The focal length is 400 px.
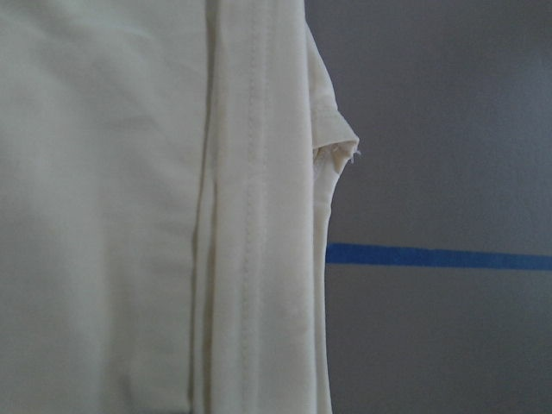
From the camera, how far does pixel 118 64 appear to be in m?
0.144

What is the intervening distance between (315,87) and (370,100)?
0.044m

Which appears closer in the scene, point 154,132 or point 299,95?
point 154,132

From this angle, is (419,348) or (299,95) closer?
(299,95)

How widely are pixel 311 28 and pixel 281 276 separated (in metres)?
0.128

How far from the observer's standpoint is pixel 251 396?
5.73 inches

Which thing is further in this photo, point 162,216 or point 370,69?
point 370,69

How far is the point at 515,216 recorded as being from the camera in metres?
0.265

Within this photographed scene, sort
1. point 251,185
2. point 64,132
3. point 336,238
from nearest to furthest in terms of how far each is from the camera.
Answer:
point 64,132
point 251,185
point 336,238

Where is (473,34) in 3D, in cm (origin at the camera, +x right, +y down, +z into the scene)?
(13.8, -12.0, 27.9)

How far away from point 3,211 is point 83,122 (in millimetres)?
38

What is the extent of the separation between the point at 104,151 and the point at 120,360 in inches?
2.75

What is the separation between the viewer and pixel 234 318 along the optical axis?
0.146 metres

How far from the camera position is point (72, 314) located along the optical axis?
0.401 ft

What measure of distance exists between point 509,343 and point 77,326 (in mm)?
238

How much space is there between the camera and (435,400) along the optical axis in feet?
0.669

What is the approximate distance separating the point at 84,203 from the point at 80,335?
0.135 ft

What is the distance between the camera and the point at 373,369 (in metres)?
0.188

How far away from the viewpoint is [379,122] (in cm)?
21.7

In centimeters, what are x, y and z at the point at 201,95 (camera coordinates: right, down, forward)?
(-3.0, -4.4, 16.0)

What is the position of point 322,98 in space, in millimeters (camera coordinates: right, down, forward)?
(21, -50, 187)

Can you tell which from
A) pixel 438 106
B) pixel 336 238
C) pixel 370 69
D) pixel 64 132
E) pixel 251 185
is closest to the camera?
pixel 64 132

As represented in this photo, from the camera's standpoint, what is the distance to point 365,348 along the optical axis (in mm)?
187
